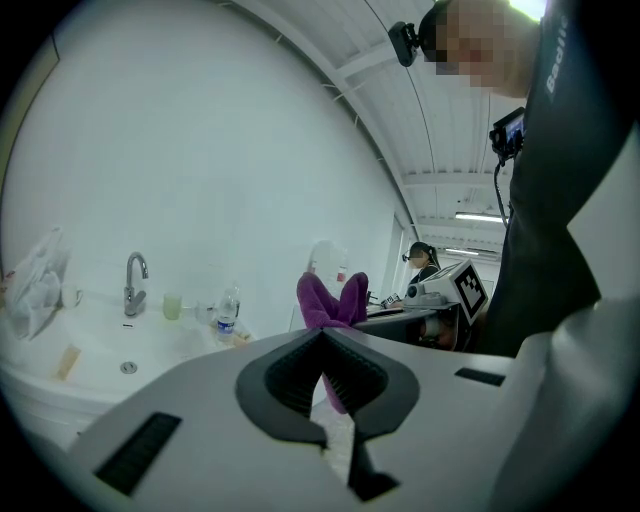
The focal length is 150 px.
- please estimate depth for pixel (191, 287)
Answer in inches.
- About 22.2 inches
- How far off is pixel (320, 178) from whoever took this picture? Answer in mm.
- About 1089 millimetres
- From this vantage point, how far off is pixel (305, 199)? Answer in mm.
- About 1011 millimetres
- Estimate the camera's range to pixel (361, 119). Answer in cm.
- About 127.2 centimetres
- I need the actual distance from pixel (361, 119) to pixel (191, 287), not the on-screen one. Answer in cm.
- About 205.0 centimetres
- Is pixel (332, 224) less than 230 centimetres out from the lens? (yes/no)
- Yes
